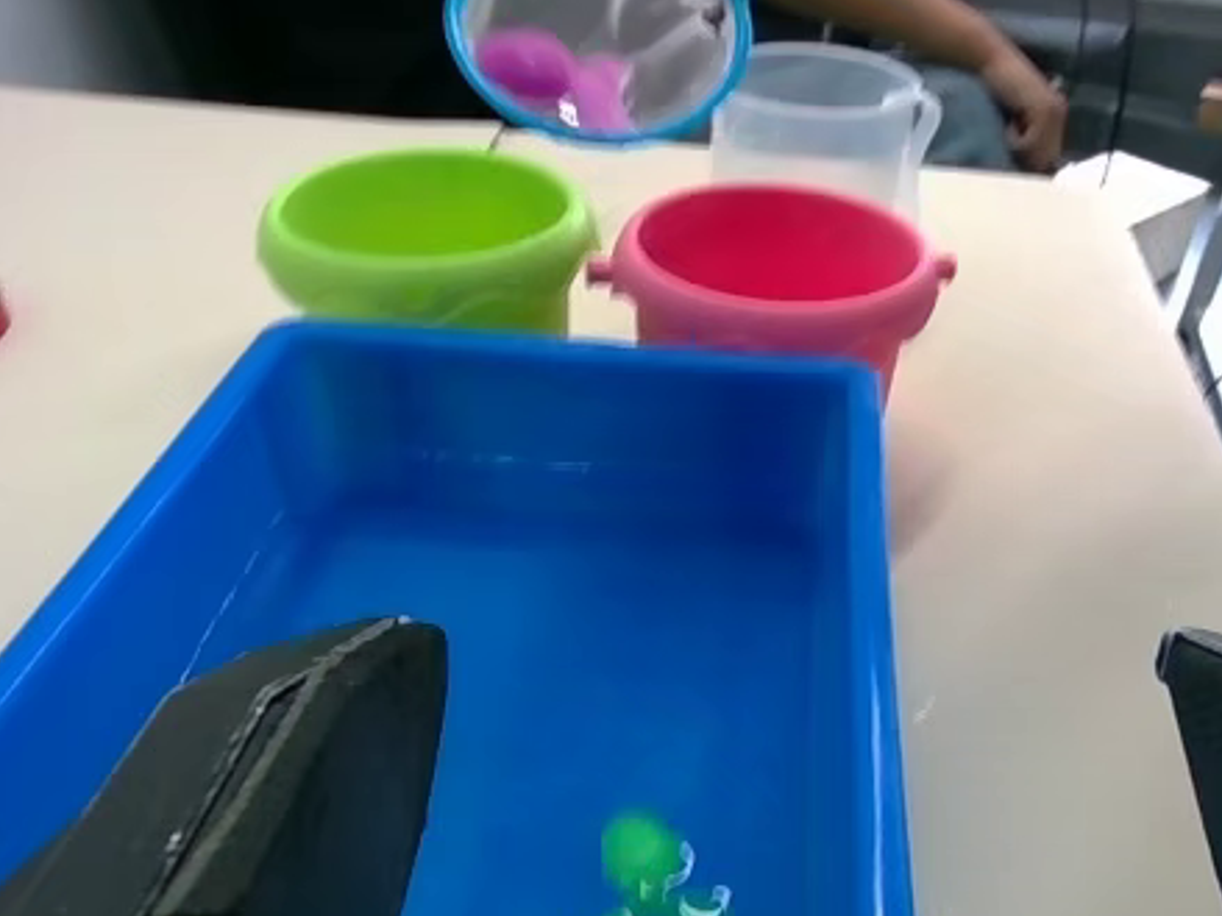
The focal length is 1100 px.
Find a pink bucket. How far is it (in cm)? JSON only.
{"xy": [733, 263], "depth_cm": 42.5}
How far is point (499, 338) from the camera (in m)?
0.35
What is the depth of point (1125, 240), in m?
0.66
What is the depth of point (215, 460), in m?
0.30
